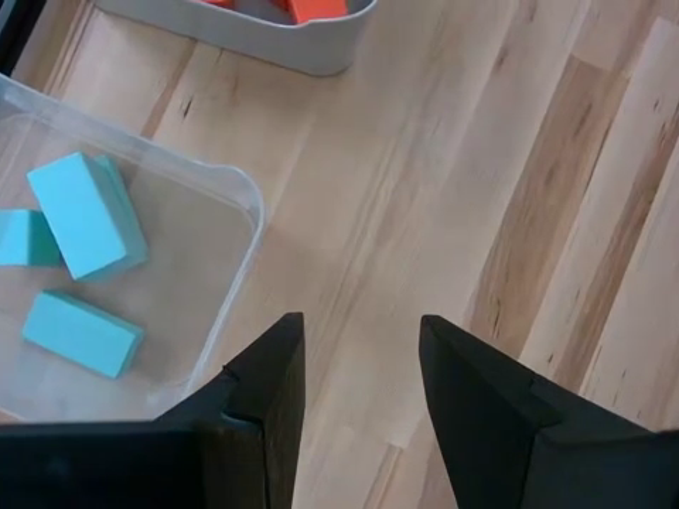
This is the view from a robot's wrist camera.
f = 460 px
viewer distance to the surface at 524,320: 29 centimetres
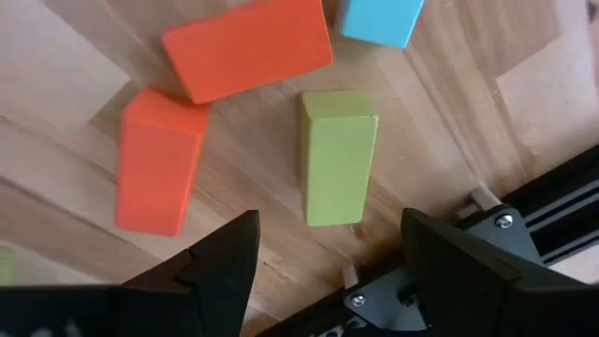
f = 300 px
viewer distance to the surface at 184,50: 11 centimetres
